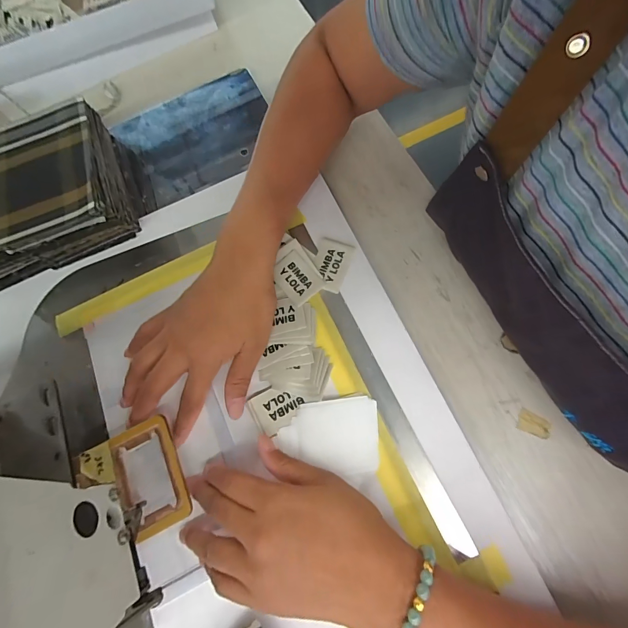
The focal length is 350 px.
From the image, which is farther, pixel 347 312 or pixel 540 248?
pixel 347 312

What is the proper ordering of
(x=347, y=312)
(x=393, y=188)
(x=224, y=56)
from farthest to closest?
(x=224, y=56)
(x=393, y=188)
(x=347, y=312)

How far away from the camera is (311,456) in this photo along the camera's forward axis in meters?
0.287

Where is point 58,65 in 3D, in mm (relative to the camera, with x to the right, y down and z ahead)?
(-319, -314, 430)

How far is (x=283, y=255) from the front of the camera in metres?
0.334

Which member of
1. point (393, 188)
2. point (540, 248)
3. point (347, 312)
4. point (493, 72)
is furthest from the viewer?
point (393, 188)

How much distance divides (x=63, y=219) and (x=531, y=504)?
1.537 ft

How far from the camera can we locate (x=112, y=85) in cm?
43.7

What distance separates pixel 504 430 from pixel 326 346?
167 millimetres

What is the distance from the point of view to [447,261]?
336 millimetres

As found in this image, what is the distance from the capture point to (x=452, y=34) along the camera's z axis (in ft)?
0.716

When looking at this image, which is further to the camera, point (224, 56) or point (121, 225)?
point (224, 56)

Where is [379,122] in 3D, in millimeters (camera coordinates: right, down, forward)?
(76, -221, 376)

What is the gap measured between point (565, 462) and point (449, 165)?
2.177 feet

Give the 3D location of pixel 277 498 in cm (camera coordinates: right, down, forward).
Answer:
(-2.3, 12.0, 24.5)

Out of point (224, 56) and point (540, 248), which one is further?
point (224, 56)

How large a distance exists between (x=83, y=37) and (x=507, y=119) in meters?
0.494

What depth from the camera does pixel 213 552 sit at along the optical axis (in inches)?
10.23

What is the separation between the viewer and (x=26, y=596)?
16.7 cm

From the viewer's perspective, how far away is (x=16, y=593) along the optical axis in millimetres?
164

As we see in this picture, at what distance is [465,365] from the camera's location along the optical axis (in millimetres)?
310

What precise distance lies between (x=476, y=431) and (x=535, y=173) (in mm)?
211

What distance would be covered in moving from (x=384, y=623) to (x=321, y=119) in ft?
1.266
